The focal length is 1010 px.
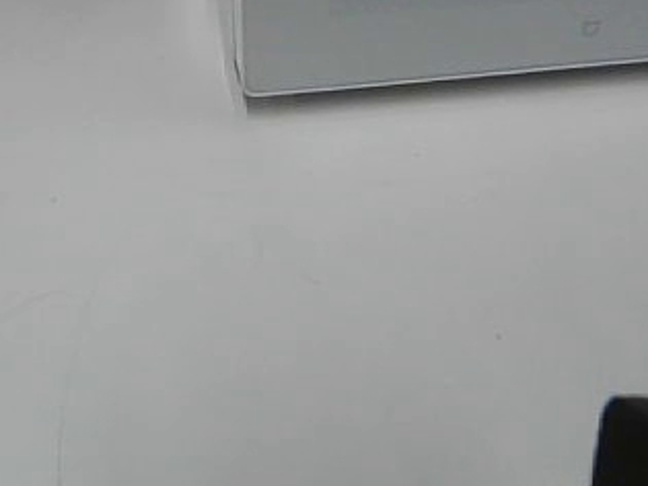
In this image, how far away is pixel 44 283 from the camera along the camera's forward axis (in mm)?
457

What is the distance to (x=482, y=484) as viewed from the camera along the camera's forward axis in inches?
15.68

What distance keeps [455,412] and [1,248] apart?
0.223 m

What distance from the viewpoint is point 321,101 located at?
0.549 metres

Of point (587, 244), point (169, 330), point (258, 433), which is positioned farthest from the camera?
point (587, 244)

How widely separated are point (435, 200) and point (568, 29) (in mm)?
113

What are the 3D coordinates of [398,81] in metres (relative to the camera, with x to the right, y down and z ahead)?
(0.038, -0.084, 0.538)

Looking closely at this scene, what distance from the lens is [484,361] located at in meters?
0.436

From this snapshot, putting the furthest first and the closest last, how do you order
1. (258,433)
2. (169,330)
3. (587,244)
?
(587,244) > (169,330) > (258,433)

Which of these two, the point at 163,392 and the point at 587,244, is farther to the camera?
the point at 587,244

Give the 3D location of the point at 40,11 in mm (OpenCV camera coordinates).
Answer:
(-171, -140, 601)

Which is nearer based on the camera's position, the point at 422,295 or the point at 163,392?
the point at 163,392

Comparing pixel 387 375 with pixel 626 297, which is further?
pixel 626 297

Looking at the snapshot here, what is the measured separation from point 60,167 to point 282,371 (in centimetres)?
17.1

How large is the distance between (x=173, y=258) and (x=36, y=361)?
0.082 meters

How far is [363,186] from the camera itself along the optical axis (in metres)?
0.506

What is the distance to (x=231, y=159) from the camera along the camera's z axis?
51.7 cm

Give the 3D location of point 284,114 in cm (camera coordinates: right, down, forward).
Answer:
(-2.1, -6.8, 54.1)

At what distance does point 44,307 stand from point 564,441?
0.745ft

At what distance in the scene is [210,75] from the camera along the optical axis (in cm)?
56.3

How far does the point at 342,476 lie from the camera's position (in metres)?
0.397

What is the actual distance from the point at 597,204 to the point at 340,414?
0.172 metres

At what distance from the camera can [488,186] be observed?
509mm
